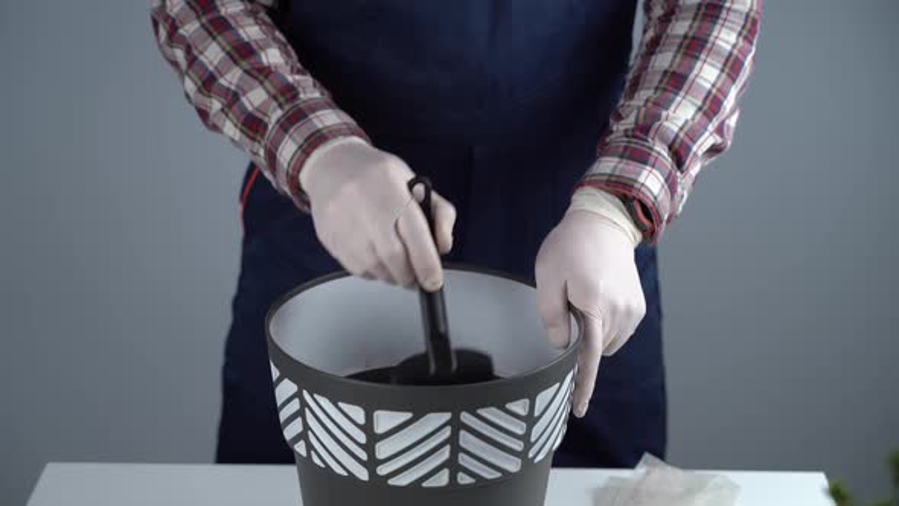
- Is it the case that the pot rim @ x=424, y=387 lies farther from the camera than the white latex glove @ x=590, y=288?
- No.
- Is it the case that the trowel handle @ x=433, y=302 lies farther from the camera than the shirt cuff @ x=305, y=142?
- No.
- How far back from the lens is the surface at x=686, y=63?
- Approx. 143.4 centimetres.
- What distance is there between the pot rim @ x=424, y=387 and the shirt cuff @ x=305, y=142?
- Approx. 39.6 centimetres.
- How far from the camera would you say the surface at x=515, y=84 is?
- Approx. 150.8 centimetres.
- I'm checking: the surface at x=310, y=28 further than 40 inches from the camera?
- Yes.
